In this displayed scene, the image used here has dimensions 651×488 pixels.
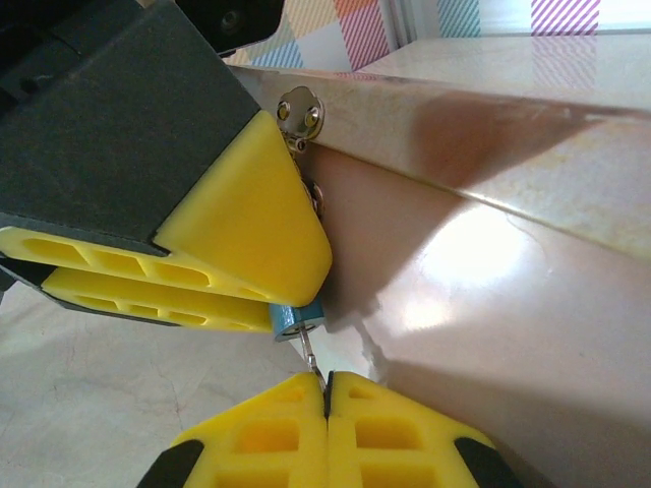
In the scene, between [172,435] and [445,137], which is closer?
[445,137]

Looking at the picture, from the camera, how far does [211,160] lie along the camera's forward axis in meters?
0.075

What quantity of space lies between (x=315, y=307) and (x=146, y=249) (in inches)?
1.74

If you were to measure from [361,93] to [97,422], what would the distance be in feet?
0.844

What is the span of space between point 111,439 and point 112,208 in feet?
0.722

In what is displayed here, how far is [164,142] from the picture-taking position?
0.235 ft

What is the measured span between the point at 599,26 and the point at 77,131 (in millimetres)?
592

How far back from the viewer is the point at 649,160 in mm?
49

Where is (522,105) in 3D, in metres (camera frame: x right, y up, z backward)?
(0.031, 0.021, -0.060)

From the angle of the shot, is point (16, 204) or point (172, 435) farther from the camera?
point (172, 435)

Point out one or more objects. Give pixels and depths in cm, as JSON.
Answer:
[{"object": "hasp", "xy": [301, 110], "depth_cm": 10.3}]

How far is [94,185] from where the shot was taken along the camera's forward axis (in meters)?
0.065

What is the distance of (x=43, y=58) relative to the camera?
0.249 feet

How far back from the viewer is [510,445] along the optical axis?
0.224 ft

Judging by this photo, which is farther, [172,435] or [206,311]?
[172,435]

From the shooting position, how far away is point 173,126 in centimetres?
7.3

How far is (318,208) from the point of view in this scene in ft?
0.346

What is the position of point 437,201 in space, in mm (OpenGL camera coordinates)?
(22, 8, -76)
